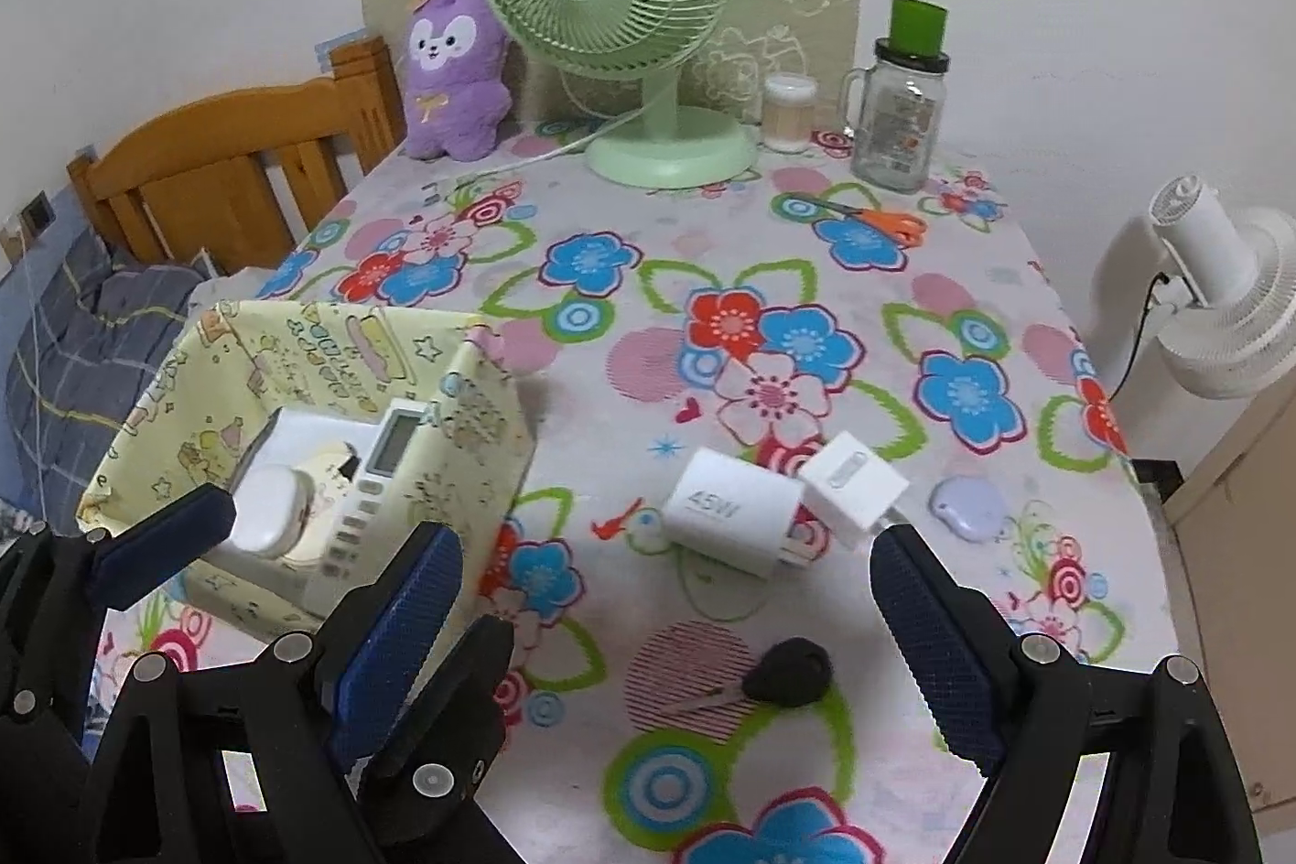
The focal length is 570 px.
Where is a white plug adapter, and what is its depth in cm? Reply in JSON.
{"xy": [732, 512], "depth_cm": 24.9}
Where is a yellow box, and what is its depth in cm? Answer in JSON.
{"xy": [254, 359], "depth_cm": 28.2}
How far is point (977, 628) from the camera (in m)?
0.073
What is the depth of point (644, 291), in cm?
39.2
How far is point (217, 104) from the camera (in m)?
0.575
